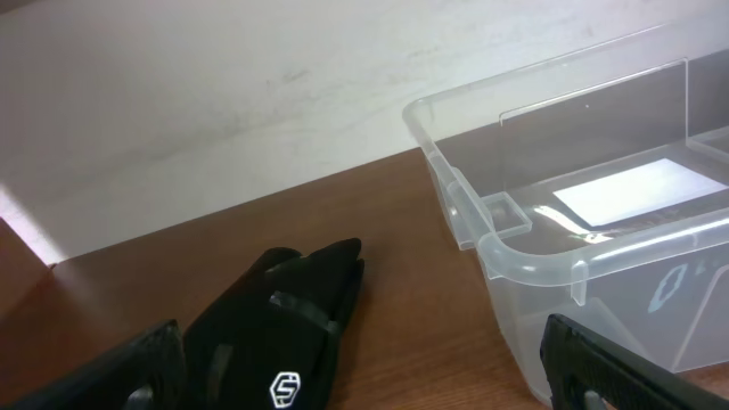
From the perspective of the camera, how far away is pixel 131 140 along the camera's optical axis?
0.57 meters

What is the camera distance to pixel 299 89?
562mm

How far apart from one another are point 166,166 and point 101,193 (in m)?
0.12

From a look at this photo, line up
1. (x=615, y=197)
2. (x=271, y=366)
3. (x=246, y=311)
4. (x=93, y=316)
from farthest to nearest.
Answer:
(x=93, y=316), (x=615, y=197), (x=246, y=311), (x=271, y=366)

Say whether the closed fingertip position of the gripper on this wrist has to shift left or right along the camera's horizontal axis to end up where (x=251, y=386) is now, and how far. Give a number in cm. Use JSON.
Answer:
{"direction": "left", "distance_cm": 7.6}

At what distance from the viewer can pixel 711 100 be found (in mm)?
396

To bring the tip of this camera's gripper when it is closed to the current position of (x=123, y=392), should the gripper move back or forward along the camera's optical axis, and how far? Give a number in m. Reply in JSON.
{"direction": "back", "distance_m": 0.023}

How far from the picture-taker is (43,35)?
1.640ft

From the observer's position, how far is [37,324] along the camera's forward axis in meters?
0.49

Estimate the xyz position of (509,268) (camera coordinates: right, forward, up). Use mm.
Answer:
(61, 157, -26)

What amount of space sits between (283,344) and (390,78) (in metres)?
0.43

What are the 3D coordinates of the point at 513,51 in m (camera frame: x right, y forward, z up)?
(0.228, 0.569, 0.239)

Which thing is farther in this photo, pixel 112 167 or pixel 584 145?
pixel 112 167

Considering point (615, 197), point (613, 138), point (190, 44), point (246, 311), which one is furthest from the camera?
point (190, 44)

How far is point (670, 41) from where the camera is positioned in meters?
0.36

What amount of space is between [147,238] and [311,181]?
0.974ft

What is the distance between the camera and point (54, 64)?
20.31 inches

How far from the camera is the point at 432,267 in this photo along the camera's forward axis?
36.4 centimetres

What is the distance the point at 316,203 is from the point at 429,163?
32.4cm

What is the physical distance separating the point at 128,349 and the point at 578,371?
95mm

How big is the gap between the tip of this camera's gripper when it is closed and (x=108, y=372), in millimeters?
54

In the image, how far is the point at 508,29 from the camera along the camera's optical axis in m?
0.55

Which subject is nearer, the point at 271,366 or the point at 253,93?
the point at 271,366

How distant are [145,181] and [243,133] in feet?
0.60

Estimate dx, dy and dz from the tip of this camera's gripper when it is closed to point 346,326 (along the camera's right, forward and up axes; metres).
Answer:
(-0.015, 0.222, -0.069)

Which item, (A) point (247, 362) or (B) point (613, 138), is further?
(B) point (613, 138)

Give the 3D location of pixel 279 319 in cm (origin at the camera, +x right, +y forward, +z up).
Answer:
(-6.6, 28.3, -8.7)
